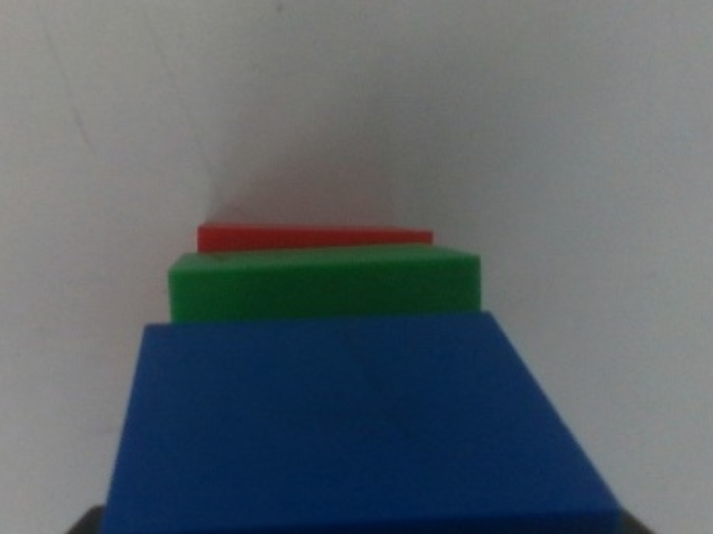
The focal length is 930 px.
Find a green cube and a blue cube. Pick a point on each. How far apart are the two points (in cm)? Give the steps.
Green cube: at (401, 278), depth: about 18.2 cm
Blue cube: at (360, 524), depth: about 10.2 cm
Difference across the image: about 3.4 cm
Depth difference = 18.2 - 10.2 = 8.0 cm
Straight-line distance = sqrt(difference across the image^2 + depth difference^2) = sqrt(3.4^2 + 8.0^2) = 8.7 cm
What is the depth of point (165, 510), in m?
0.105
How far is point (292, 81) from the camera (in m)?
0.235
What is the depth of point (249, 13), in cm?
23.1
